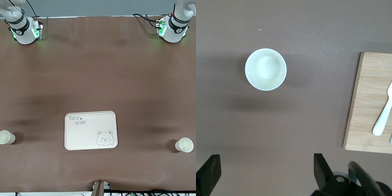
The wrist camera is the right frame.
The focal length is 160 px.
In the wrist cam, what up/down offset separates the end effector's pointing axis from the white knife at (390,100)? Up by 1.3 inches
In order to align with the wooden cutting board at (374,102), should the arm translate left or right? Right
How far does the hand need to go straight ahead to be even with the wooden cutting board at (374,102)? 7.9 inches
